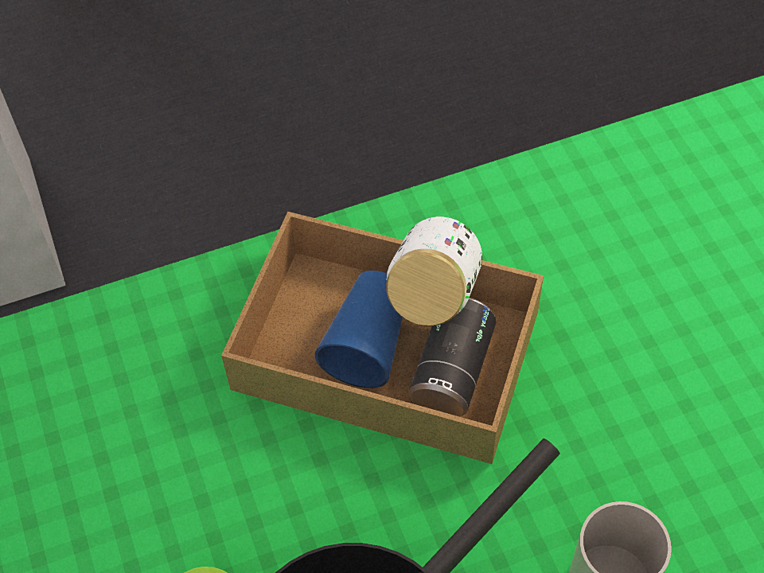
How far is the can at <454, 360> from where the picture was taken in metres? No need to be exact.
1.3

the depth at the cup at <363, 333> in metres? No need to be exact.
1.3

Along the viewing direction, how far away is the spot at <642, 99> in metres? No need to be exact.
2.8

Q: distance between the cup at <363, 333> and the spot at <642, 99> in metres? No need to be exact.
1.7

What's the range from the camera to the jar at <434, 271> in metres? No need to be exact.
1.2

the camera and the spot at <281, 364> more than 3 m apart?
no

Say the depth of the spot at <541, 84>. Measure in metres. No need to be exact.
2.8

